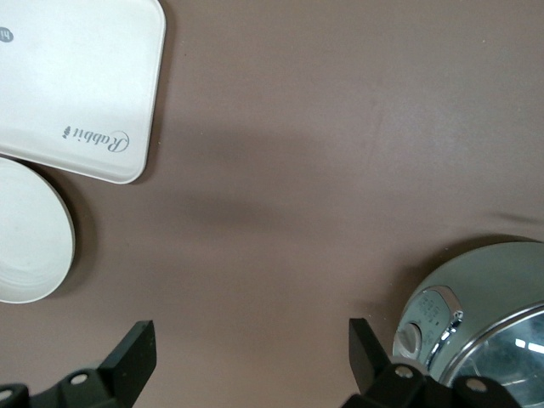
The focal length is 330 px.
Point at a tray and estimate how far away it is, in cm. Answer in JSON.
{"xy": [69, 85], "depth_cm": 39.4}
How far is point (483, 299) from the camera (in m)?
0.285
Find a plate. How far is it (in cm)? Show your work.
Pixel: (30, 230)
Edge pixels: (37, 174), (37, 299)
Span in pixels = 299 - 174 = 125 px
Physical span: about 16.9 cm
Depth = focal length * physical span / span in pixels = 330 * 16.9 / 125 = 44.6 cm
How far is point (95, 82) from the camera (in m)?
0.389
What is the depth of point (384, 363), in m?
0.113
